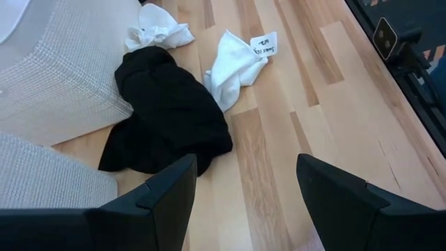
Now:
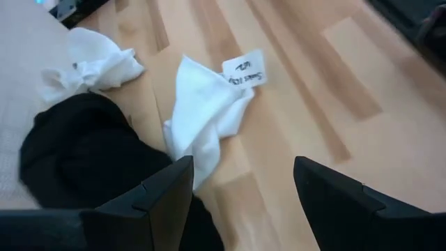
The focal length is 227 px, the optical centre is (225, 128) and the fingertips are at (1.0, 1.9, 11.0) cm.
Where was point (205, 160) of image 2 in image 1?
[229, 97]
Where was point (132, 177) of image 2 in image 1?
[184, 96]
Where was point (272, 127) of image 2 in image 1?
[275, 83]
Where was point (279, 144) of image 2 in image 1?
[277, 93]
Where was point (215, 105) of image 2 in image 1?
[242, 63]
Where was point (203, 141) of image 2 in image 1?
[229, 84]
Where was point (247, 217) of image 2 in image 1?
[249, 133]
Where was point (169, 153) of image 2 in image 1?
[206, 89]
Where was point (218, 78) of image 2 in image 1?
[246, 46]
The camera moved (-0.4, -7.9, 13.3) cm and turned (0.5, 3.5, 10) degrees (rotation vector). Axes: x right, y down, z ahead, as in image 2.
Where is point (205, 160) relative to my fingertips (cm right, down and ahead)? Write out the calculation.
In image 1: (229, 97)
Lens distortion: small
With the camera's turn undone = (229, 97) rotated by (-0.5, -3.5, -10) degrees = (210, 100)
Disparity in y = 100 - 160 = -60 px
Pixels from centre = 100 - 128 = -28 px
Depth = (focal length * move down - pixels from centre * move ahead) / disparity = (227 * (-7.9) - (-28) * 13.3) / (-60) = (-1793.3 - (-372.4)) / (-60) = -1420.9 / (-60) = 23.7 cm
Right of the camera = (x - centre x) * depth / focal length = (205 - 225) * 23.7 / 227 = -2.1 cm
Down from the camera = (y - centre y) * depth / focal length = (160 - 128) * 23.7 / 227 = 3.3 cm
Offset = (right, down, depth) - fingertips = (-2.1, 3.3, 23.7) - (1.0, 1.9, 11.0) = (-3.1, 1.4, 12.7) cm
Between the fingers? no
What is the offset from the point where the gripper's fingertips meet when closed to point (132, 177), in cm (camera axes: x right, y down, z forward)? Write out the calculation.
In image 1: (184, 96)
Lens distortion: small
With the camera's turn undone = (184, 96) rotated by (-0.5, -3.5, -10) degrees = (165, 106)
Disparity in y = 106 - 177 = -71 px
Pixels from centre = 106 - 128 = -22 px
Depth = (focal length * move down - pixels from centre * move ahead) / disparity = (227 * (-7.9) - (-22) * 13.3) / (-71) = (-1793.3 - (-292.6)) / (-71) = -1500.7 / (-71) = 21.1 cm
Right of the camera = (x - centre x) * depth / focal length = (132 - 225) * 21.1 / 227 = -8.6 cm
Down from the camera = (y - centre y) * depth / focal length = (177 - 128) * 21.1 / 227 = 4.6 cm
Offset = (right, down, depth) - fingertips = (-8.6, 4.6, 21.1) - (1.0, 1.9, 11.0) = (-9.6, 2.7, 10.1) cm
Between the fingers? no
